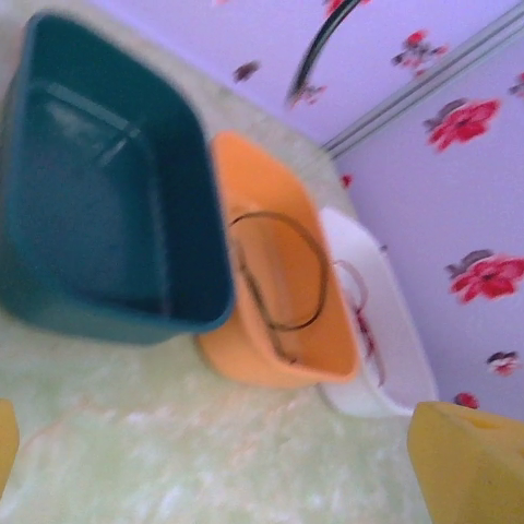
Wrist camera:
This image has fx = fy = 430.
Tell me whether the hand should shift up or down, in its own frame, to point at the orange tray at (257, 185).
Down.

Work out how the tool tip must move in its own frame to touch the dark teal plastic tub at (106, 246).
0.082 m left, 0.076 m down and 0.219 m forward.

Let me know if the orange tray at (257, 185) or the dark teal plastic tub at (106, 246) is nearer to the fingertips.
The dark teal plastic tub.

